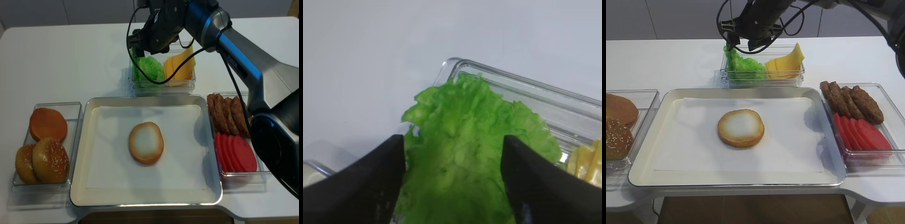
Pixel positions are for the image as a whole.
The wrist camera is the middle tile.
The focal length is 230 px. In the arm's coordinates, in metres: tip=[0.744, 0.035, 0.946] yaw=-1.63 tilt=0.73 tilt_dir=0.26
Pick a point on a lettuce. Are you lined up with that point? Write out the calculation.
Lettuce: pixel (471, 154)
Going straight down, the gripper lands at: (470, 158)
Offset right in the picture ≈ 0.001 m
Offset up in the picture ≈ 0.003 m
Picture right, in the arm's axes = (cos(yaw), sin(yaw)) = (cos(-1.63), sin(-1.63)) = (-0.059, -0.998)
Picture up, in the arm's axes = (-sin(yaw), cos(yaw)) = (0.998, -0.059)
Move = offset right × picture right + offset up × picture up = 0.001 × (-0.059, -0.998) + 0.003 × (0.998, -0.059) = (0.003, -0.001) m
New position = tip + move = (0.744, 0.035) + (0.003, -0.001) = (0.747, 0.034) m
Distance to move = √(0.003² + (-0.001)²) = 0.003 m
Lined up (within 0.02 m)? 0.003 < 0.02, so yes
